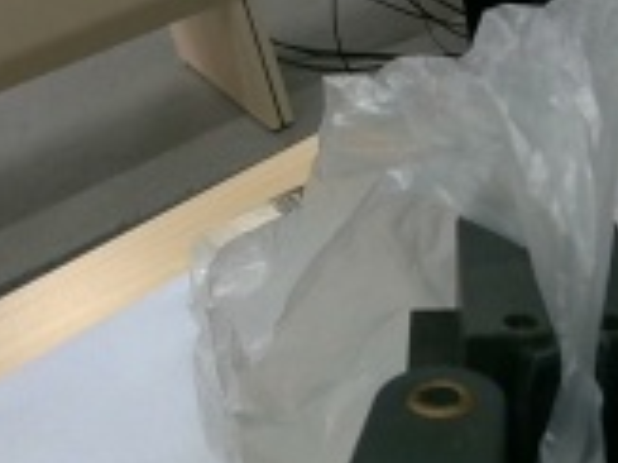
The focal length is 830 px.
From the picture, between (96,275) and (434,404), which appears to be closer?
(434,404)

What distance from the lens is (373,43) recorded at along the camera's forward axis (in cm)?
198.8

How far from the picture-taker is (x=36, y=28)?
162.5cm

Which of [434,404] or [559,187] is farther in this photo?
[559,187]

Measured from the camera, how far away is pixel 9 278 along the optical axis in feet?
5.88

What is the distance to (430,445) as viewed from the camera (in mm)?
67

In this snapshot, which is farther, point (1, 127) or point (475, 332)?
point (1, 127)

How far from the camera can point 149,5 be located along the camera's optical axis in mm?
1707

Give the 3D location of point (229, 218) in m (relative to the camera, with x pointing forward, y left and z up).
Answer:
(0.562, 0.049, 0.009)

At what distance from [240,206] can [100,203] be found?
1.45m

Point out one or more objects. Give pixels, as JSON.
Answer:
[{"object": "crumpled film", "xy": [551, 134]}]

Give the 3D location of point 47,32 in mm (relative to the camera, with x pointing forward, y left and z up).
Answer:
(1640, 476, 374)

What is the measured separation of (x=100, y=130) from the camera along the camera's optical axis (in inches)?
88.05

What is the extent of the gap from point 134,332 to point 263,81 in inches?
60.13

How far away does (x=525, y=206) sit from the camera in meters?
0.10

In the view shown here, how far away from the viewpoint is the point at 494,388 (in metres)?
0.07

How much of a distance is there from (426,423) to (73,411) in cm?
38.8

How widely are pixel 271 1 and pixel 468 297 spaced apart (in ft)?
6.18
